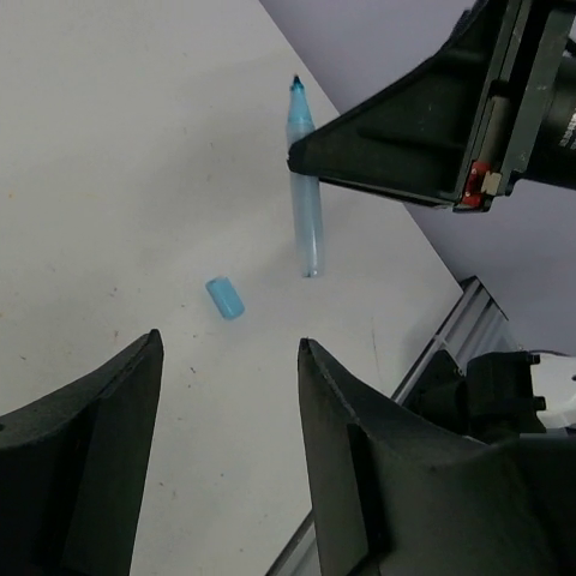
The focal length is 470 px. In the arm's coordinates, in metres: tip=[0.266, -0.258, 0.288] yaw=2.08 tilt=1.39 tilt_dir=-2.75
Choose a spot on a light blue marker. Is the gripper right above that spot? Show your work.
Light blue marker: pixel (305, 186)
Where the gripper would land: (57, 452)
Gap right in the image ≈ 0.051 m
Gap up in the image ≈ 0.101 m
Image right, in the arm's axes = (cos(yaw), sin(yaw)) = (cos(2.08), sin(2.08)) = (-0.487, 0.873)
Image up, in the arm's axes = (-sin(yaw), cos(yaw)) = (-0.873, -0.487)
Move = gap right × image right + gap up × image up = 0.051 × (-0.487, 0.873) + 0.101 × (-0.873, -0.487) = (-0.113, -0.005) m
Target = tip + move = (0.266, -0.258) + (-0.113, -0.005) = (0.153, -0.263) m
Distance to move = √((-0.113)² + (-0.005)²) = 0.113 m
Lined up (within 0.02 m)? 0.113 ≥ 0.02, so no
